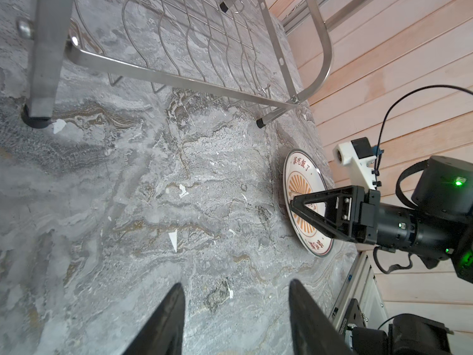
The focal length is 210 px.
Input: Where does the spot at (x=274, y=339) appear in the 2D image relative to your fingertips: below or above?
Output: The spot at (x=274, y=339) appears below the fingertips in the 2D image.
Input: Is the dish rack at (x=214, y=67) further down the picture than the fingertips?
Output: No.
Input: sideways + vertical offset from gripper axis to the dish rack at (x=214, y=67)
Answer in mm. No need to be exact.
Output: Move the gripper 35 mm left and 72 mm up.
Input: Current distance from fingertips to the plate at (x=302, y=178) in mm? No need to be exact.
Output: I estimate 374 mm.
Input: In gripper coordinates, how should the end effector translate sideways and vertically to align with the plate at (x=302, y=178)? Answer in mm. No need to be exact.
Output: The alignment correction needed for the plate at (x=302, y=178) in the end effector's frame is 136 mm right and 126 mm down.
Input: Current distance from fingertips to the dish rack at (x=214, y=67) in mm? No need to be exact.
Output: I estimate 304 mm.
